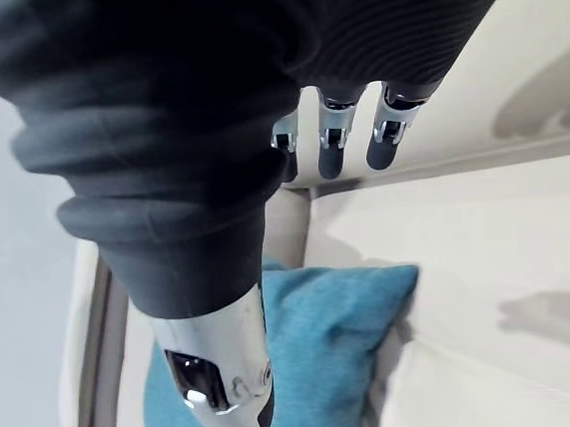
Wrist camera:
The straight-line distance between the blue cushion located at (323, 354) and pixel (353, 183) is 24.9 centimeters.
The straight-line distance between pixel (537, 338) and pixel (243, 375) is 23.9 centimeters.
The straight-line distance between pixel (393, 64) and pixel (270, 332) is 32.0 centimeters.
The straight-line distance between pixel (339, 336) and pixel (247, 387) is 27.2 centimeters.
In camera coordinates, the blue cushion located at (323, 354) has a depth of 31.4 centimeters.
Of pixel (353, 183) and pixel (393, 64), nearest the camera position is pixel (393, 64).
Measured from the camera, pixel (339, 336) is 31.6 centimeters away.
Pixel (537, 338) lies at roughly 20.5 centimeters from the camera.
